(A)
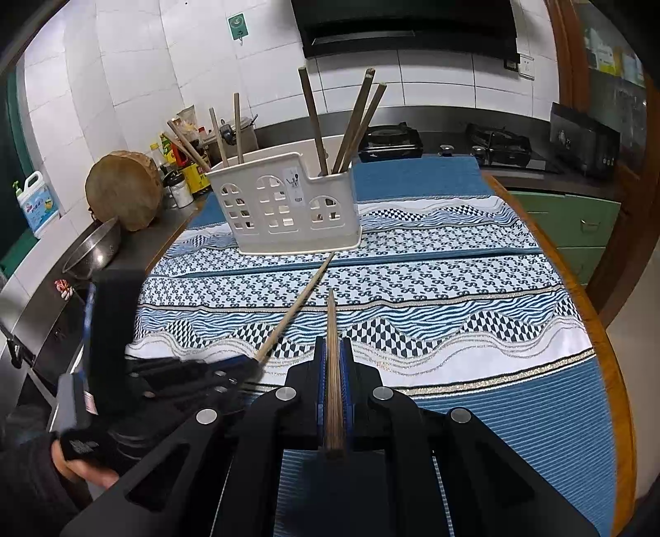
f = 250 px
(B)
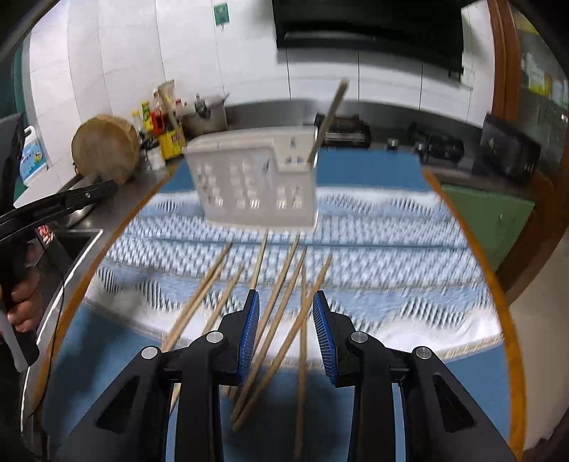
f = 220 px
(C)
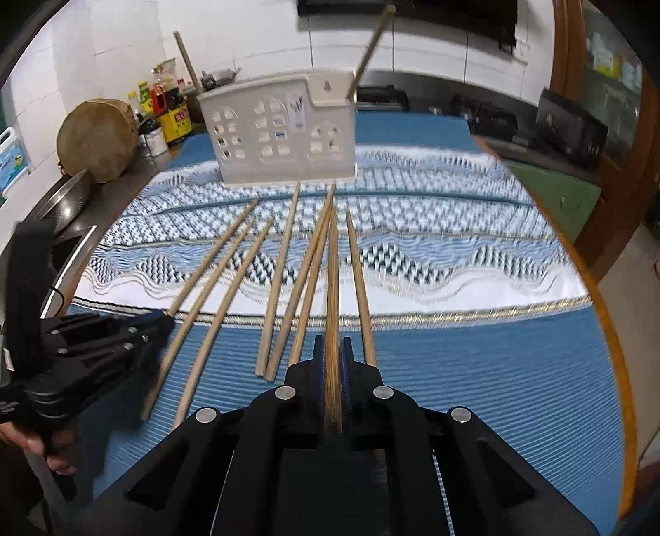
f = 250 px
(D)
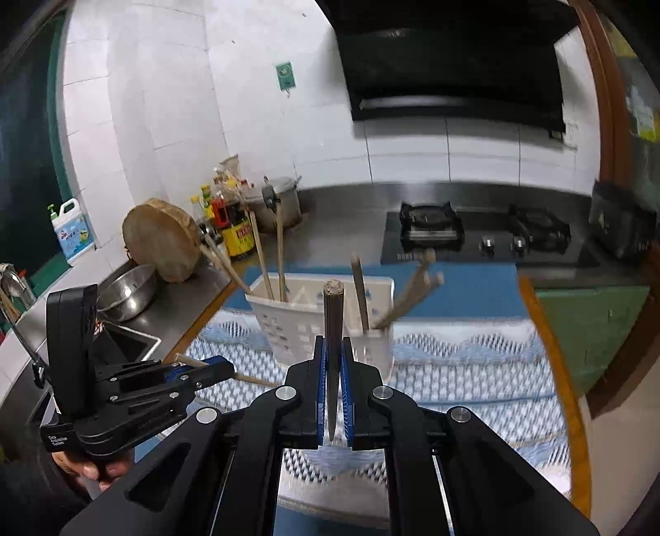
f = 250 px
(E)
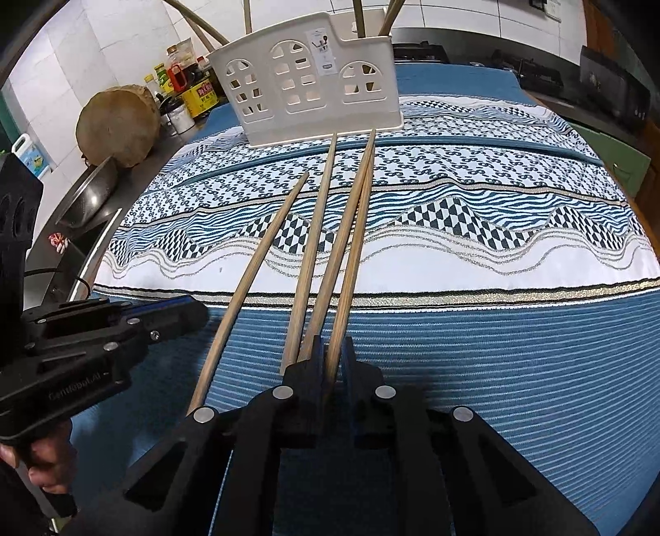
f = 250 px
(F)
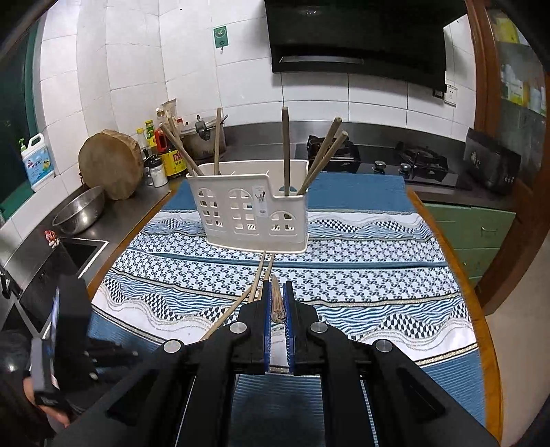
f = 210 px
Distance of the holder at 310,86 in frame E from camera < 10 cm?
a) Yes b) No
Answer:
b
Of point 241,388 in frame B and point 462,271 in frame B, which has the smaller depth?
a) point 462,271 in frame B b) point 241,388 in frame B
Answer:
b
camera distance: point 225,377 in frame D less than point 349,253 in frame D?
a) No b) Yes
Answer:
b
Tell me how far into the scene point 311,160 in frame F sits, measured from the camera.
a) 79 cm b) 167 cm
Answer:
a
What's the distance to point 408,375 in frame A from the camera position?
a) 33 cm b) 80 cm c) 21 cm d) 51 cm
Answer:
c
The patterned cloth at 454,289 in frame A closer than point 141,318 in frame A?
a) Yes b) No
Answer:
a
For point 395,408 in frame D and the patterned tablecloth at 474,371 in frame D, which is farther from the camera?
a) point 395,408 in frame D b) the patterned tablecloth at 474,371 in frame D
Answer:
b
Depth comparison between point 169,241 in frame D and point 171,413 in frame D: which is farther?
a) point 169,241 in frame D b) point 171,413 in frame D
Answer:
a
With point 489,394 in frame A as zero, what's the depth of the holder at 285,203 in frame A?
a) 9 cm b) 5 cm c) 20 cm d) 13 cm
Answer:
d
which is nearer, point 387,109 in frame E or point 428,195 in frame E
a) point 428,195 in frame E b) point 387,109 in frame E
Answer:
a
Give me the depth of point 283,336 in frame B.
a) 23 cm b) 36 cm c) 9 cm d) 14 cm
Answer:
a
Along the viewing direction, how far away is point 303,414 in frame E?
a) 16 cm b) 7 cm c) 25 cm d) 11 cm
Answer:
b
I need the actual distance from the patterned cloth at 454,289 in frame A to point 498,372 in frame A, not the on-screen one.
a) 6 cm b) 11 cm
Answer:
b
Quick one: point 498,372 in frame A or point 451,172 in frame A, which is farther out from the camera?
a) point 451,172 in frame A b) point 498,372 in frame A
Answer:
a
